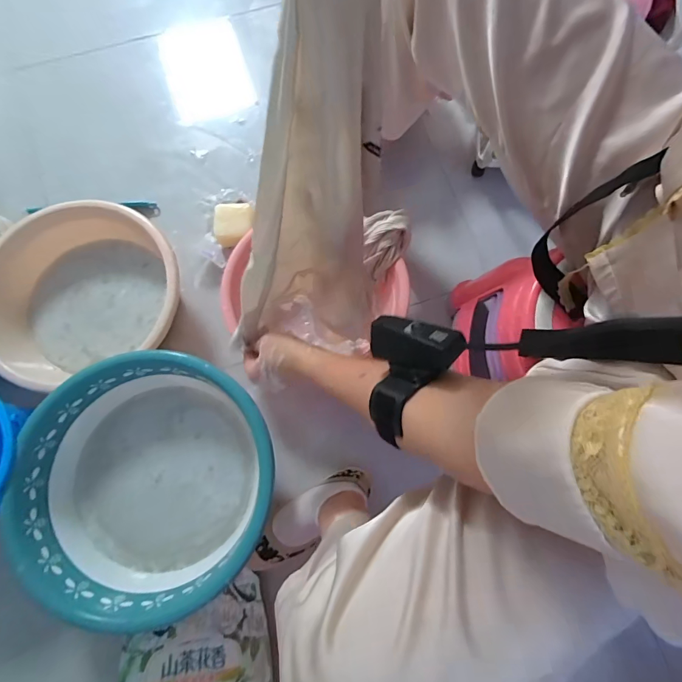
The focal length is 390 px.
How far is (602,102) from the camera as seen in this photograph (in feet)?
1.146

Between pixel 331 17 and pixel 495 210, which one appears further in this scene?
pixel 495 210

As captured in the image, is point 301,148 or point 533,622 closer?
point 533,622

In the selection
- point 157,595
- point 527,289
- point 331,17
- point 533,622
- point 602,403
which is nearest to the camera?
point 602,403

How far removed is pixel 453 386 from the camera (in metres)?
0.282

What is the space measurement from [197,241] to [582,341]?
699 mm

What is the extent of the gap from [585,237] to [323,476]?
508 millimetres

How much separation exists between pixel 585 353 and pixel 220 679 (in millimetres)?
686

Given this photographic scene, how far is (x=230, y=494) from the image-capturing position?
0.637 metres

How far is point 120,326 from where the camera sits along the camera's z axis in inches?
27.95

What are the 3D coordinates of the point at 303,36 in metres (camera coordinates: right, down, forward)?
(-0.025, -0.206, 0.264)

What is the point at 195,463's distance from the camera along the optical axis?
25.38 inches

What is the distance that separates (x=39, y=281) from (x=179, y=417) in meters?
0.362

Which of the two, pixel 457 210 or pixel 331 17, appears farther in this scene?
pixel 457 210

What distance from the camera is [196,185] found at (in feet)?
2.618

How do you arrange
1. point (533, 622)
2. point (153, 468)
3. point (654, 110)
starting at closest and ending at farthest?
point (533, 622)
point (654, 110)
point (153, 468)

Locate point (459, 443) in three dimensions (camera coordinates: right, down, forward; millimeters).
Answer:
(77, 66, 249)

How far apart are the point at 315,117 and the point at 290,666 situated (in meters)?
0.384

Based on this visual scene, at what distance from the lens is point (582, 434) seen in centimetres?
17.6

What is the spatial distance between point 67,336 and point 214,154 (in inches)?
18.13

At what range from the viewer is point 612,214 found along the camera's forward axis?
358mm

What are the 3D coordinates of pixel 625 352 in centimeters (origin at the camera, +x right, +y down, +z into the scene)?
(23.0, 1.0, 30.6)

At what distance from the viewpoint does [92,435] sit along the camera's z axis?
26.16 inches
